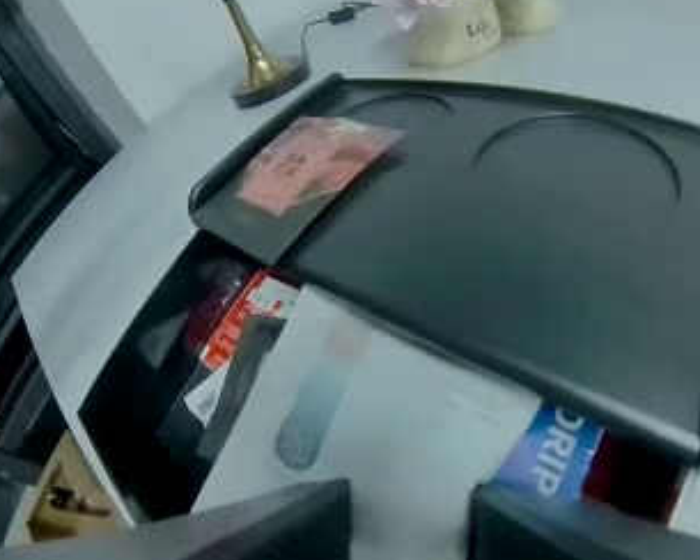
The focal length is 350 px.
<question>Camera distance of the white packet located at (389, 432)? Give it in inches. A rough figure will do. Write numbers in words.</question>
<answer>four inches</answer>
